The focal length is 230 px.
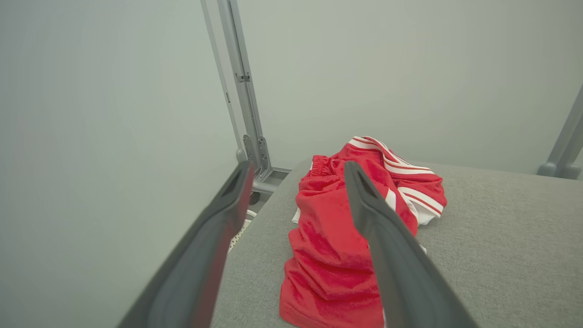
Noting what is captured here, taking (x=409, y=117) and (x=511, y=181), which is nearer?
(x=511, y=181)

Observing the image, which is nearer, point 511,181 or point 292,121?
point 511,181

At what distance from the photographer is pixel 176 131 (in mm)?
544

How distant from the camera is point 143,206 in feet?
1.574

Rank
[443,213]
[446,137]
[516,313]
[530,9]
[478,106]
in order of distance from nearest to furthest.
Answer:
[516,313] → [443,213] → [530,9] → [478,106] → [446,137]

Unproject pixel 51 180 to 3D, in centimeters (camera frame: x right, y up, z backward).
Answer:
(-36.7, -2.6, -32.5)

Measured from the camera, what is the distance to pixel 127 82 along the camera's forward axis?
1.383 feet

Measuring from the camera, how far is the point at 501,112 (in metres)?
0.559

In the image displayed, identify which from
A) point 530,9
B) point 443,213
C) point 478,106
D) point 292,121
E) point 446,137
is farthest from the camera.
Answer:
point 292,121

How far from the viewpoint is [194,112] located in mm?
591

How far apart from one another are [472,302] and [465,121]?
0.551m

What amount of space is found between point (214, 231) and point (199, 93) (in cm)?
61.1

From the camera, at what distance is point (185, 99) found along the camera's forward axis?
0.558 metres

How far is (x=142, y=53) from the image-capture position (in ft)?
1.445

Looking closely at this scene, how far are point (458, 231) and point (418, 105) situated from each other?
0.452 metres

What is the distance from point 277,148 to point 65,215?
0.655 meters

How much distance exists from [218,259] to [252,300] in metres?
0.228

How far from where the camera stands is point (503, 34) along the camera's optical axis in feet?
1.575

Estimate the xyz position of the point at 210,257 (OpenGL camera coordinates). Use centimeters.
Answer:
(-2.4, -2.8, -6.7)

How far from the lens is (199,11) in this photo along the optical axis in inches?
22.38

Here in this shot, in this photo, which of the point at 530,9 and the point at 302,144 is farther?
the point at 302,144

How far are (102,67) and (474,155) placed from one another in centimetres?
91.9

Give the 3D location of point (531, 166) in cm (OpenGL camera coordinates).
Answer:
(67.0, -0.7, -59.1)
